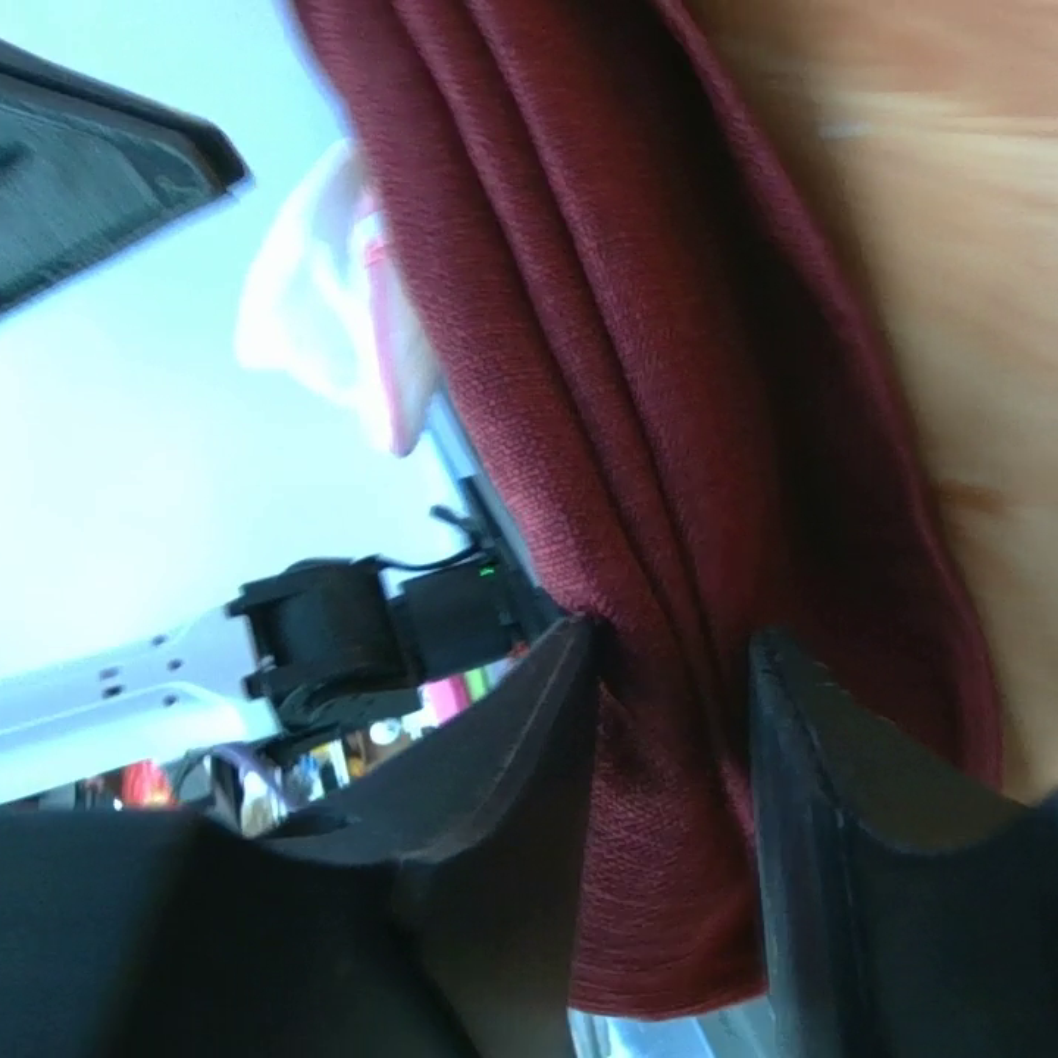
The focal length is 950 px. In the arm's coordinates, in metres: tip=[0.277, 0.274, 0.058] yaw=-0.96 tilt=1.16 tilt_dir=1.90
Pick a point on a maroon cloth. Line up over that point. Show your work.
Maroon cloth: at (666, 362)
Where the gripper would land: (870, 571)
Error right in the image ≈ -0.016 m
Error up in the image ≈ 0.038 m
Image right, in the arm's axes = (cos(yaw), sin(yaw)) = (cos(-0.96), sin(-0.96)) = (0.574, -0.819)
Image up, in the arm's axes = (-sin(yaw), cos(yaw)) = (0.819, 0.574)
Move = error right × image right + error up × image up = -0.016 × (0.574, -0.819) + 0.038 × (0.819, 0.574) = (0.022, 0.035) m
Target = tip + move = (0.277, 0.274) + (0.022, 0.035) = (0.299, 0.309) m
Length of the move = √(0.022² + 0.035²) = 0.041 m
Lined up before the move (within 0.02 m)? 0.041 ≥ 0.02, so no
